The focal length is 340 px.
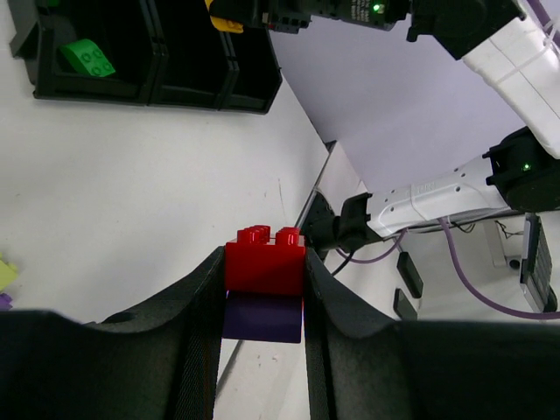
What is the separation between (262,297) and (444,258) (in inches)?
43.25

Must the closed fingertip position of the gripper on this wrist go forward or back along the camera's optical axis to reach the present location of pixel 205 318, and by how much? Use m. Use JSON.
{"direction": "back", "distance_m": 0.051}

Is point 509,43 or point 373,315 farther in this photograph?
point 509,43

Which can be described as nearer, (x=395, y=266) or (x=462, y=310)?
(x=395, y=266)

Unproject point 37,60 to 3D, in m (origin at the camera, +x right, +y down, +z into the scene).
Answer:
(-0.220, -0.138, 0.308)

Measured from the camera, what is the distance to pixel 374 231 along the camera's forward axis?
572 millimetres

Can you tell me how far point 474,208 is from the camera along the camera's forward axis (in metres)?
0.476

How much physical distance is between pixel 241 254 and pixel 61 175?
31.1cm

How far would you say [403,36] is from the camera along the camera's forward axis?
2.113ft

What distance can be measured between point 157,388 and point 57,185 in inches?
14.01

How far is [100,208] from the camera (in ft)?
1.239

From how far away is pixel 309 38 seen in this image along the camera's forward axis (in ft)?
2.304

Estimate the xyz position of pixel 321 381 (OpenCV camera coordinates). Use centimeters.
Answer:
(0.9, 3.8, 7.5)

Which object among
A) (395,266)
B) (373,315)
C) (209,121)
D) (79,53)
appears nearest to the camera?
(373,315)

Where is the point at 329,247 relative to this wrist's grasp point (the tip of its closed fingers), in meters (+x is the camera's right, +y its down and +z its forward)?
(0.101, 0.049, 0.500)

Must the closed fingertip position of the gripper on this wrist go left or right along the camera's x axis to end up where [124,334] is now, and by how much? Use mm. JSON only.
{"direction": "left", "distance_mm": 16}

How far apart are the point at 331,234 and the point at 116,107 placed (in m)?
0.401

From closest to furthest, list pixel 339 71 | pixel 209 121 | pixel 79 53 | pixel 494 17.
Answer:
pixel 494 17
pixel 79 53
pixel 209 121
pixel 339 71

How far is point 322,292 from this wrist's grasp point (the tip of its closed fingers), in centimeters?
5.9

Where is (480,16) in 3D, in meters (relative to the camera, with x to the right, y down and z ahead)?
(0.165, -0.160, 0.277)

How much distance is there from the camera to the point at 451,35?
0.292 metres

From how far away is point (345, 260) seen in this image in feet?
2.413

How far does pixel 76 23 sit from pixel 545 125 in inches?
21.05

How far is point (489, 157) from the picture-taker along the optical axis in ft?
1.463

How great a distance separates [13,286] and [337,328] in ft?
1.140

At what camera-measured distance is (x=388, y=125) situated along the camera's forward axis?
782mm

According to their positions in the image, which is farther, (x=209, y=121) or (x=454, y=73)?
(x=454, y=73)
